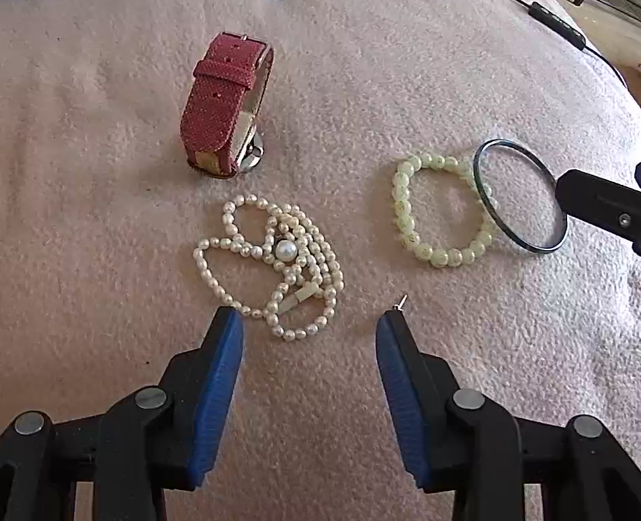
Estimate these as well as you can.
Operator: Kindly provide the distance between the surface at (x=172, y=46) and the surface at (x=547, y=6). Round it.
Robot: 16 inches
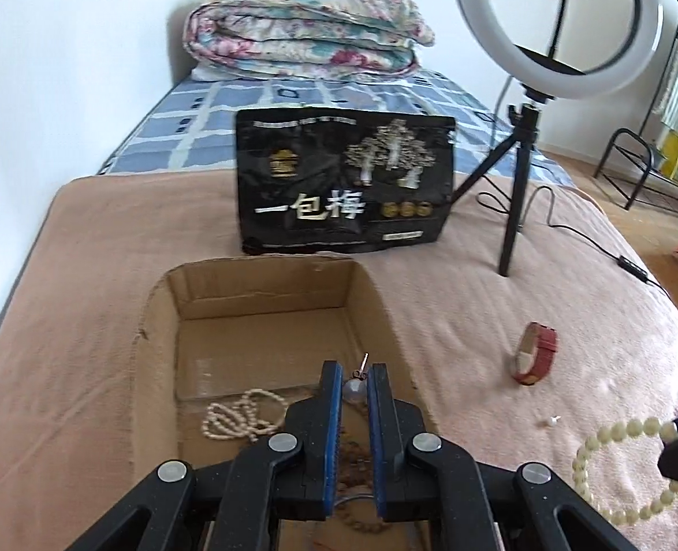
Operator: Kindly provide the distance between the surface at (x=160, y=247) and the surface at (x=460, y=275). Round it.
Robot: 13 inches
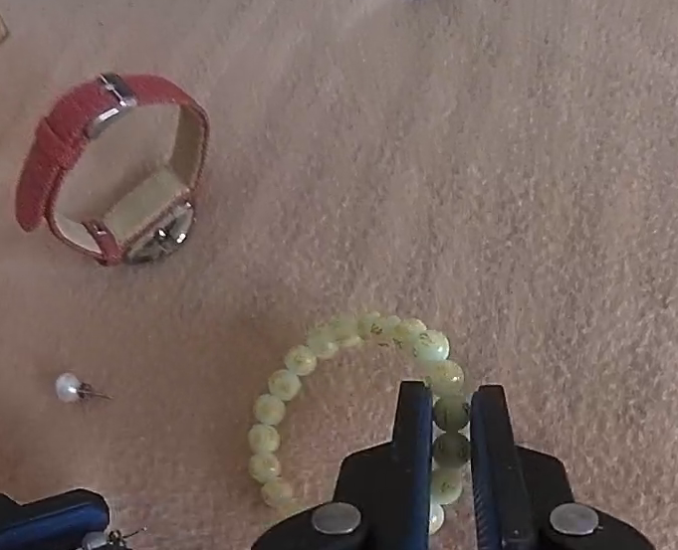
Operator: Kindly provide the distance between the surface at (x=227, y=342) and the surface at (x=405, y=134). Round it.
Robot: 3 inches
